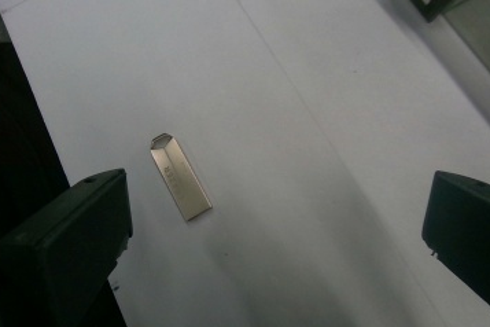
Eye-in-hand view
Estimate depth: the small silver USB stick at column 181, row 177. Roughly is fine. ~13 cm
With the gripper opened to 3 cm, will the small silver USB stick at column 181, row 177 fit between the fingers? yep
